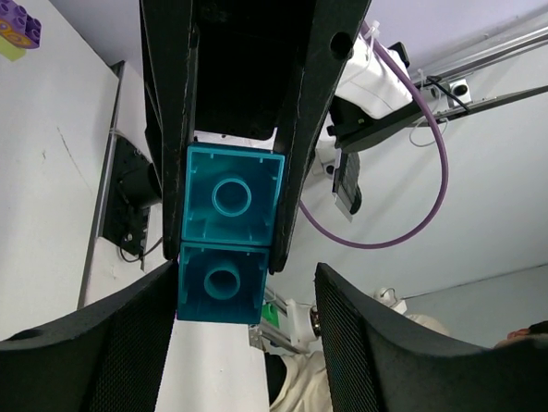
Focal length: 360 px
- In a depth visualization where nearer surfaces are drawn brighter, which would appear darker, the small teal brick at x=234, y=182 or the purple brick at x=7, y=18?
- The purple brick.
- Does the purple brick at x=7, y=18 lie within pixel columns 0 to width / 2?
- Yes.
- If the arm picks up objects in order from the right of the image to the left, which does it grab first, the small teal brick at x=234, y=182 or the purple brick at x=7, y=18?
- The small teal brick.
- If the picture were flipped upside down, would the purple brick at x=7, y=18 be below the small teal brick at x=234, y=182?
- Yes.
